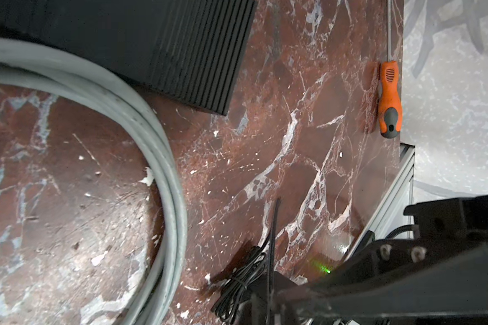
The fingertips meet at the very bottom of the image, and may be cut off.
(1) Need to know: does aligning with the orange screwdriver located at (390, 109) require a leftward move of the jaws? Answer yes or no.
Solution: no
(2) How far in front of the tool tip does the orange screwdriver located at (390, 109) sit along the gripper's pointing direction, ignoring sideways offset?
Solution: 0.309 m
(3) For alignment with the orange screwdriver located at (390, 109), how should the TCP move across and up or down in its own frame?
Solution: right: 0.169 m and down: 0.029 m
